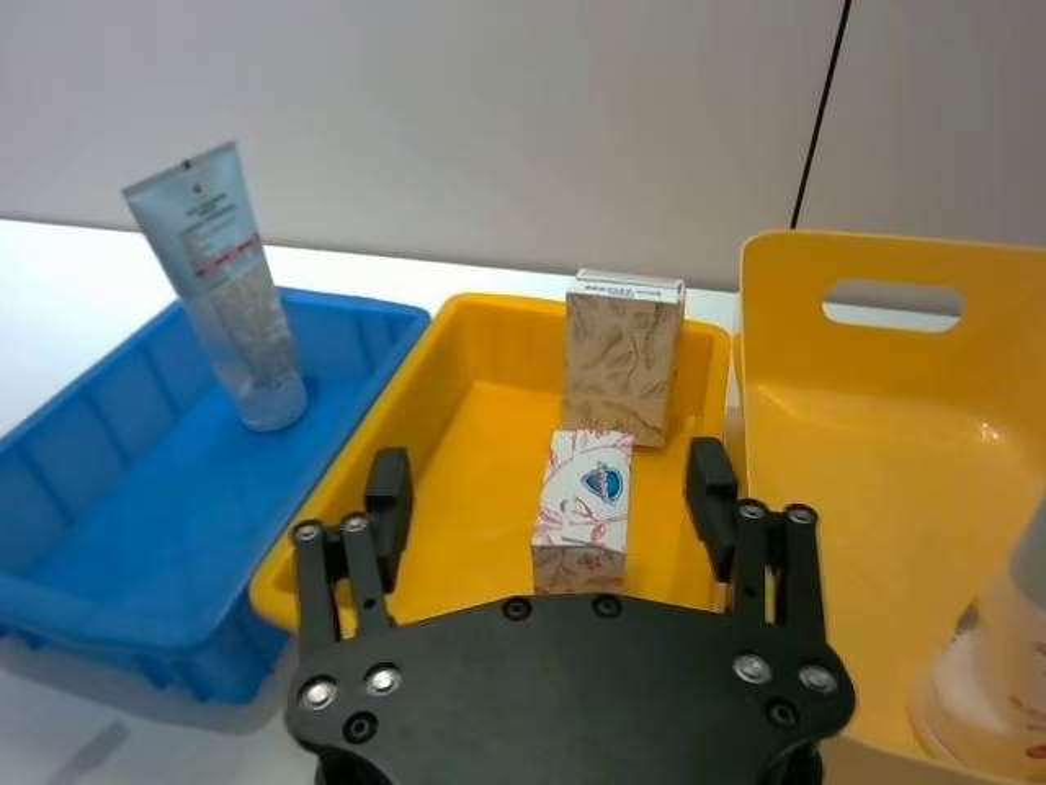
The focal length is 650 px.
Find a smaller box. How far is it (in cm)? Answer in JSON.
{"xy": [584, 512], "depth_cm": 21.4}
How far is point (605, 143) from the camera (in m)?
0.450
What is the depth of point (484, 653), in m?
0.111
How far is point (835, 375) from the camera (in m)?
0.406
